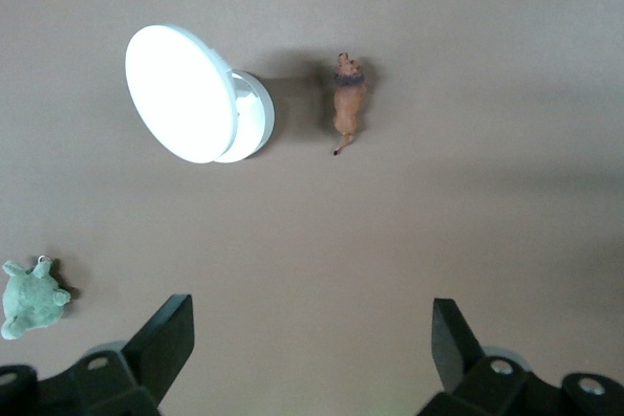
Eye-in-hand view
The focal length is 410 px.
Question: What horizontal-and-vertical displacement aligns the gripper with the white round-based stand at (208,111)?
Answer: 9.2 centimeters left and 9.3 centimeters up, roughly.

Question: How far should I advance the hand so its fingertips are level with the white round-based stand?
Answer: 16.3 centimeters along the approach axis.

